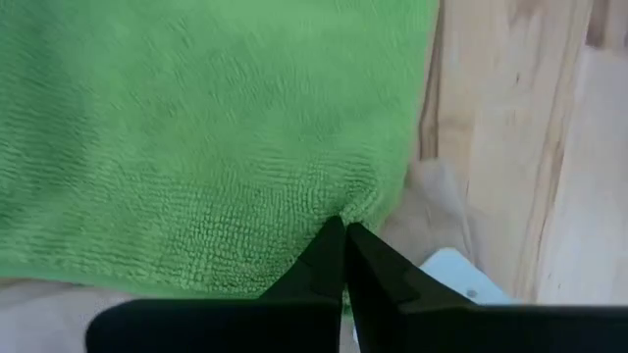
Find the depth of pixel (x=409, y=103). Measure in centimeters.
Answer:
~12.4 cm.
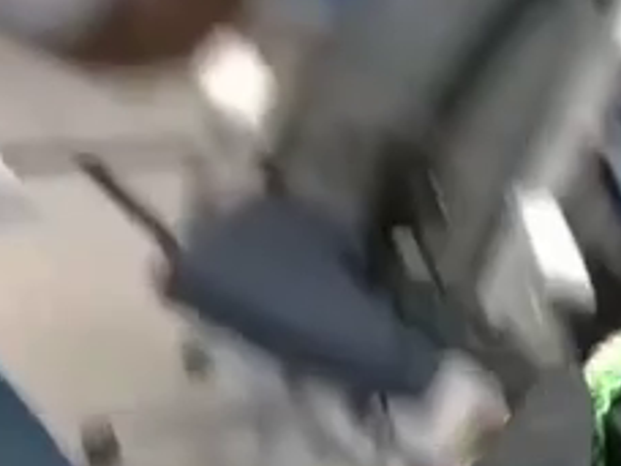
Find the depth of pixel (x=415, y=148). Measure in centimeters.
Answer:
~91.4 cm.
